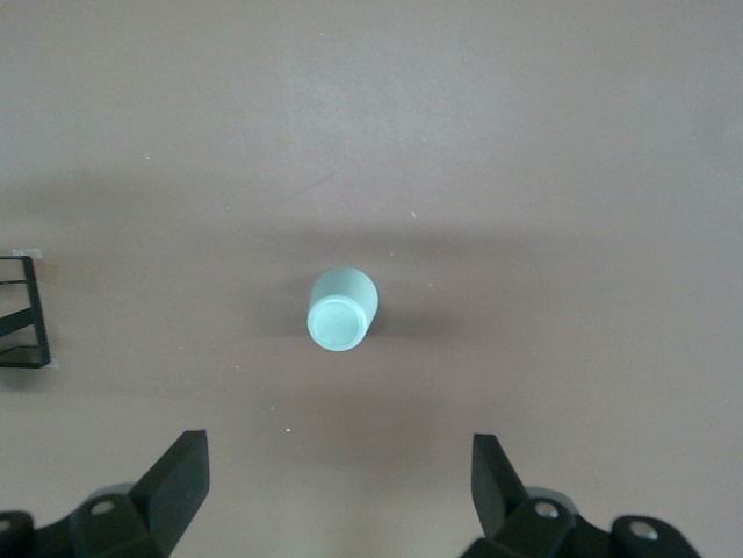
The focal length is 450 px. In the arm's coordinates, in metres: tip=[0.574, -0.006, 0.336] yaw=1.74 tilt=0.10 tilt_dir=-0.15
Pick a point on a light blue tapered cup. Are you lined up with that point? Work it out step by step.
Light blue tapered cup: pixel (344, 299)
Spot straight below the gripper: (370, 270)
Offset right in the image ~ -0.022 m
Offset up in the image ~ -0.011 m
Image right, in the arm's axes = (cos(yaw), sin(yaw)) = (cos(1.74), sin(1.74)) = (-0.168, 0.986)
Image up, in the arm's axes = (-sin(yaw), cos(yaw)) = (-0.986, -0.168)
Move = offset right * image right + offset up * image up = -0.022 * (-0.168, 0.986) + (-0.011) * (-0.986, -0.168) = (0.015, -0.020) m
New position = tip + move = (0.574, -0.006) + (0.015, -0.020) = (0.589, -0.026) m
Length of the move = sqrt(0.015**2 + (-0.020)**2) = 0.025 m
Lined up (within 0.02 m)? 0.025 >= 0.02, so no
